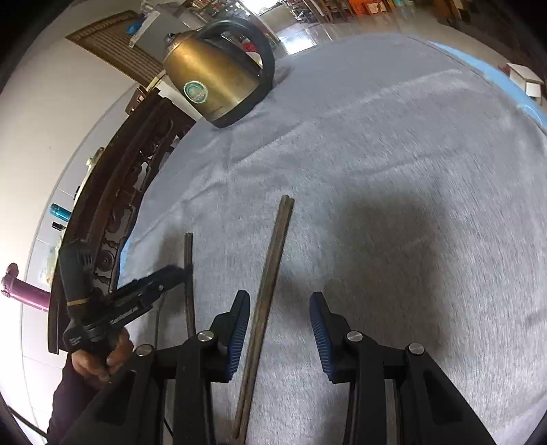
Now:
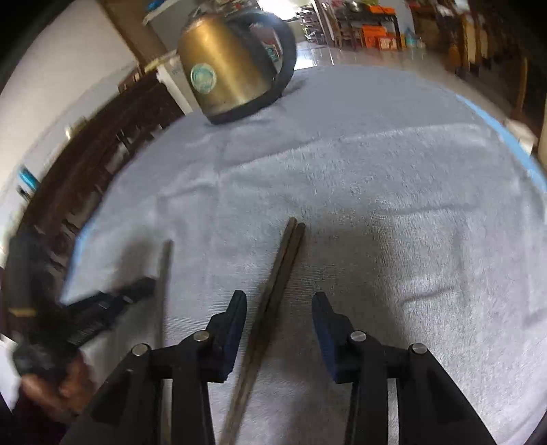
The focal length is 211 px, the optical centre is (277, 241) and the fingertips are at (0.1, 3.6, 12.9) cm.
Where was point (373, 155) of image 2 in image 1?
[351, 123]
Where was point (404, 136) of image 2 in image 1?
[381, 99]
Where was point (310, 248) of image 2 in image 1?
[299, 217]
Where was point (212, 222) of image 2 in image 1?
[225, 212]
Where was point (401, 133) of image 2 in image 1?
[377, 96]
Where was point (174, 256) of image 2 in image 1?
[199, 246]
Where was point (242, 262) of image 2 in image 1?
[250, 240]
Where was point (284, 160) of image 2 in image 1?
[276, 147]
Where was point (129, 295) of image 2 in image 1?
[162, 283]
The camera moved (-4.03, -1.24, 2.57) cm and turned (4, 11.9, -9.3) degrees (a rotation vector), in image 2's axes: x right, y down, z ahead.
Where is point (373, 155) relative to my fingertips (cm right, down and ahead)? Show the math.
Match in image 1: (351, 123)
Lens distortion: significant, but it mostly cancels in the depth
With the camera's turn undone = (351, 123) rotated by (-4, -11.9, 9.3) degrees = (318, 156)
Disparity in x = 318 - 373 = -55 px
Pixels from centre = 318 - 277 = 41 px
Depth = (focal length · move right - pixels from centre · move ahead) / disparity = (211 · (-4.03) - 41 · 2.57) / (-55) = (-850.33 - 105.37) / (-55) = -955.7 / (-55) = 17.4 cm
Right of the camera ≈ 9.2 cm
Down from the camera ≈ -8.2 cm
Offset = (right, down, depth) - fingertips = (9.2, -8.2, 17.4) - (0.1, 3.6, 12.9) = (9.1, -11.8, 4.5) cm
Between the fingers? no
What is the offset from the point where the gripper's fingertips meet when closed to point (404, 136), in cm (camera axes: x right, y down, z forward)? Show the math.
Match in image 1: (381, 99)
Lens distortion: significant, but it mostly cancels in the depth
With the camera's turn undone = (381, 99) rotated by (-4, -11.9, 9.3) degrees = (346, 143)
Disparity in x = 346 - 404 = -58 px
Pixels from centre = 346 - 277 = 69 px
Depth = (focal length · move right - pixels from centre · move ahead) / disparity = (211 · (-4.03) - 69 · 2.57) / (-58) = (-850.33 - 177.33) / (-58) = -1027.66 / (-58) = 17.7 cm
Right of the camera ≈ 13.9 cm
Down from the camera ≈ -11.3 cm
Offset = (right, down, depth) - fingertips = (13.9, -11.3, 17.7) - (0.1, 3.6, 12.9) = (13.8, -14.9, 4.8) cm
Between the fingers? no
